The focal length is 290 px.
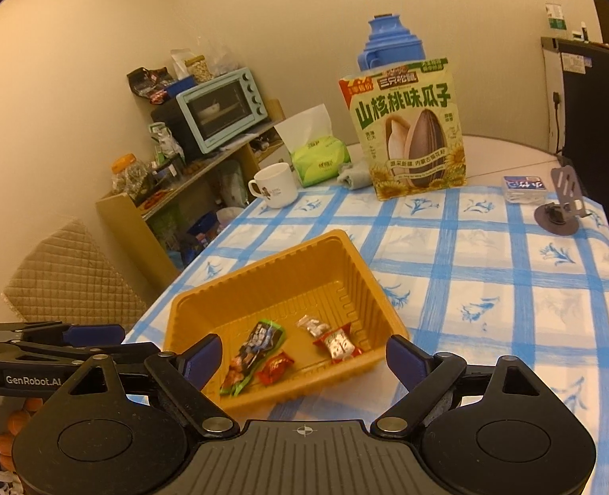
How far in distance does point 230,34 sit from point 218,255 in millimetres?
1247

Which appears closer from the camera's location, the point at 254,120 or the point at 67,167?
the point at 67,167

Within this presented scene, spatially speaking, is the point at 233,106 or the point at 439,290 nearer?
the point at 439,290

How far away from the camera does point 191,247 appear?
1155 millimetres

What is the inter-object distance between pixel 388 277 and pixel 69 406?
0.391 m

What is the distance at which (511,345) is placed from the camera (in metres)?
0.252

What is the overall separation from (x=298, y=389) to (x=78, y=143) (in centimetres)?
131.3

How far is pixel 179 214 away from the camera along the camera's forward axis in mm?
1386

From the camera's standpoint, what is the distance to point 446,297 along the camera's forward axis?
0.337 m

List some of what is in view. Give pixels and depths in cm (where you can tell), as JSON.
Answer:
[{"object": "small red candy", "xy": [275, 366], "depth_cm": 31.9}, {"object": "clear-wrapped candy", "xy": [313, 325]}, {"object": "green-topped snack packet", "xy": [253, 350], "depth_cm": 34.3}, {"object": "orange plastic tray", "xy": [265, 271], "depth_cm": 41.1}, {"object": "red-and-white packet", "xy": [337, 344], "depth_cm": 30.8}, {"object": "phone stand", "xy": [560, 211]}]

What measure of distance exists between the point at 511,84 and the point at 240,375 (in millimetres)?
1203

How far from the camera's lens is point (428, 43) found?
84.2 centimetres

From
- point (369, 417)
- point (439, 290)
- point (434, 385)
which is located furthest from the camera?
point (439, 290)

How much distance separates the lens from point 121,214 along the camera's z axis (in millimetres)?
931

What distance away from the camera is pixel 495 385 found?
63 millimetres

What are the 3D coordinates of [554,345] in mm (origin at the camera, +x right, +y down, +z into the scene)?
(273, 101, 225)

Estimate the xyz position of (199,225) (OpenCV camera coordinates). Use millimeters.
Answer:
(-467, -101, 1273)

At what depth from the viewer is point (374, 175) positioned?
0.533 meters
